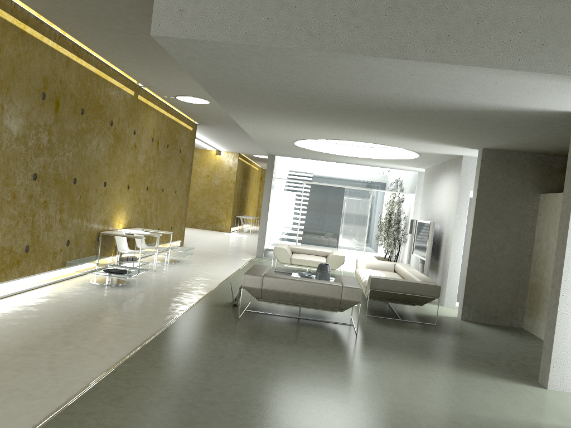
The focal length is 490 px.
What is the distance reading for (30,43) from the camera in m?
5.71

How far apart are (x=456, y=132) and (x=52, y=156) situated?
5.34 meters

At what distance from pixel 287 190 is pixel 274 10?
29.9 feet

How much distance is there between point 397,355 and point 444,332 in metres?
1.66

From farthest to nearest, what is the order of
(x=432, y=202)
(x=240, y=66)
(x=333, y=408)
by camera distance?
(x=432, y=202), (x=240, y=66), (x=333, y=408)

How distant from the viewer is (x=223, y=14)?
389 centimetres

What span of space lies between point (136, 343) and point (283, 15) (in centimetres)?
323

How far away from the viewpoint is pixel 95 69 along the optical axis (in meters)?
7.30

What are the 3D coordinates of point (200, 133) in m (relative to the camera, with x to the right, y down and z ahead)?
(-2.61, -2.47, 15.15)

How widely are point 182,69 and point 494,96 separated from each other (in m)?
4.62

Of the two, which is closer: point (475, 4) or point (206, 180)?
point (475, 4)

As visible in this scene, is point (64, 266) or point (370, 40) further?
point (64, 266)

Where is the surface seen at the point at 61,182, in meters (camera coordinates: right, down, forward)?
(-3.05, -0.43, 6.75)

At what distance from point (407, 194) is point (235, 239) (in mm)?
6566

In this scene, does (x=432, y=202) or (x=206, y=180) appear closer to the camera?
(x=432, y=202)

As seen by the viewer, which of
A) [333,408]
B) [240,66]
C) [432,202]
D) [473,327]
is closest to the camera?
[333,408]

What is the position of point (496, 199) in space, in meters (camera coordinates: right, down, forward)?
(3.27, -0.22, 7.67)

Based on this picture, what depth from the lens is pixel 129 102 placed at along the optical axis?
8.67 meters

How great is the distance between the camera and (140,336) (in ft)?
16.2

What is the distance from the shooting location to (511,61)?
375cm

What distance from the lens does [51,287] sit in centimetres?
661

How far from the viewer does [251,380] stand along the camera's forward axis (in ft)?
13.5

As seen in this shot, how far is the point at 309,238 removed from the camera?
12861 millimetres
